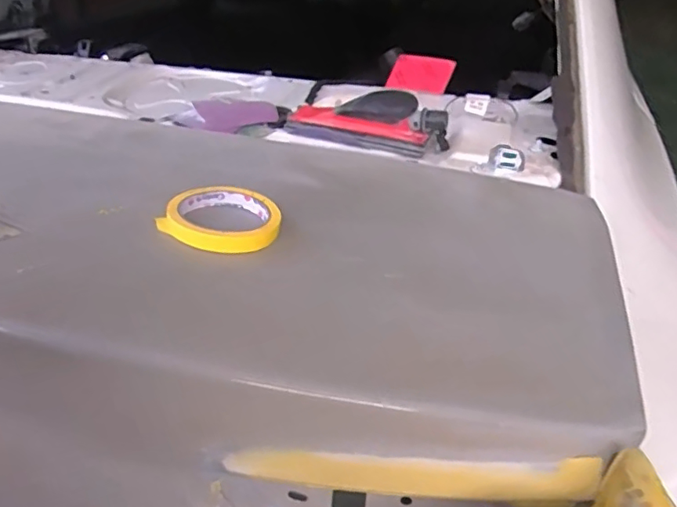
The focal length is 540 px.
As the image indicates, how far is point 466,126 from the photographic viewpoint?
81.9cm

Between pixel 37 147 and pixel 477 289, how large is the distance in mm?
483

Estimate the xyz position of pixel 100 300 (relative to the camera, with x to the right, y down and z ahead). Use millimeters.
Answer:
(-163, 32, 353)

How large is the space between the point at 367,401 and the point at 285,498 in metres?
0.147

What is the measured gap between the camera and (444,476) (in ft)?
1.173

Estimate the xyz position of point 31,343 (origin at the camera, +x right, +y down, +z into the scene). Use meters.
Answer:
(-0.194, 0.057, 0.318)

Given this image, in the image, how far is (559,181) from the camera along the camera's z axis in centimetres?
68.1

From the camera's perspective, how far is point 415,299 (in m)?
0.428

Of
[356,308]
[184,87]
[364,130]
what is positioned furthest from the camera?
[184,87]

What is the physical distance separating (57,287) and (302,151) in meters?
0.346

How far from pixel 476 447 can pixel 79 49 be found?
3.864 ft

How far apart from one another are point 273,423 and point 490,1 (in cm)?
203.6

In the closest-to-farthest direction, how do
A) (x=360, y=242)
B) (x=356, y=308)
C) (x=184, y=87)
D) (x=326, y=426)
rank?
(x=326, y=426) < (x=356, y=308) < (x=360, y=242) < (x=184, y=87)

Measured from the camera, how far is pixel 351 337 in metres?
0.368

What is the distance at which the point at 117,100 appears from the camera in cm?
89.3

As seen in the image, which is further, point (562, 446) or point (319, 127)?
point (319, 127)

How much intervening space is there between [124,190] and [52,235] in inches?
4.39

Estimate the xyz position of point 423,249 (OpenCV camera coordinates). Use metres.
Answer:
(0.070, -0.003, 0.485)

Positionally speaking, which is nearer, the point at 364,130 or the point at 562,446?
the point at 562,446

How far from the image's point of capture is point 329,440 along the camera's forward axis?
13.41 inches

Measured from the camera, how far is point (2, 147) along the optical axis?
56.9 centimetres

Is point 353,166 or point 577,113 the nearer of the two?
point 353,166

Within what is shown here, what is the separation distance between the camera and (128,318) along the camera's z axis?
1.120ft
